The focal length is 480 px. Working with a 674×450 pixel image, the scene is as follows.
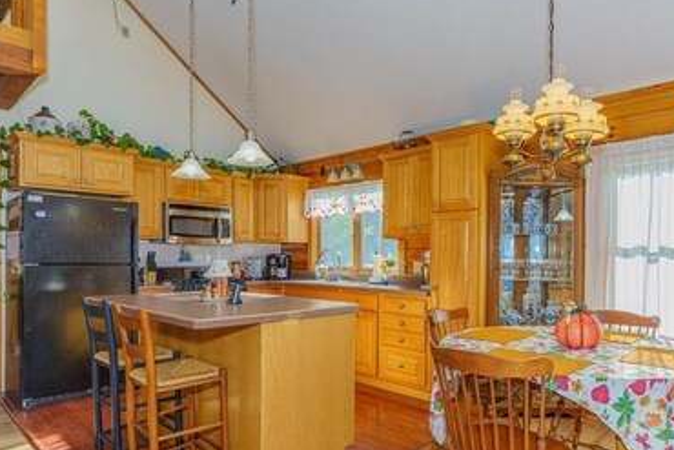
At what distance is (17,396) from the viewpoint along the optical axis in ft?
13.6

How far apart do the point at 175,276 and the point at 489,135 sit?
3.64 m

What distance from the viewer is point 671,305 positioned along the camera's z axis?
3097 millimetres

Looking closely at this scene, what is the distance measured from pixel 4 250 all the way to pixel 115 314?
2.72 metres

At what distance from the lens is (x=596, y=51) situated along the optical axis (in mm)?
3311

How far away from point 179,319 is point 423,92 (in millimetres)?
3098

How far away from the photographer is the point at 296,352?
2457 millimetres

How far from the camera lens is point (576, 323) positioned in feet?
7.10

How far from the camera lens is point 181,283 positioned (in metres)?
4.94

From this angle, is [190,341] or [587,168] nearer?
[190,341]

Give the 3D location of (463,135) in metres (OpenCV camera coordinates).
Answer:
(1.03, -0.70, 3.83)

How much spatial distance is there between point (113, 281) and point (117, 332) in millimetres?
1870

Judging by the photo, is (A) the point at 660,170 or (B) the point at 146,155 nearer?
(A) the point at 660,170

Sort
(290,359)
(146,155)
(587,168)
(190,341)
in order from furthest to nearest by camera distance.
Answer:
(146,155)
(587,168)
(190,341)
(290,359)

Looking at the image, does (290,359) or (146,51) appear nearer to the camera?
(290,359)

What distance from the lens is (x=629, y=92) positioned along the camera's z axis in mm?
3433

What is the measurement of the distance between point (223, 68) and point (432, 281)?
3.42 meters

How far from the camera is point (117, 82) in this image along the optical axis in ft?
17.7

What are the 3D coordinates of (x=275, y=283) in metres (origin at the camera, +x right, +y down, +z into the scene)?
(-0.66, 0.68, 5.44)

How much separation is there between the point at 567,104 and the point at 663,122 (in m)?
1.85

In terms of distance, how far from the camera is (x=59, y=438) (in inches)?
129

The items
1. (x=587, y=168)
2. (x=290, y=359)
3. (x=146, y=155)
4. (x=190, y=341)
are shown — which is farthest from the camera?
(x=146, y=155)

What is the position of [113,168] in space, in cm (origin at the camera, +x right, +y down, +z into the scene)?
(-201, -49, 461)
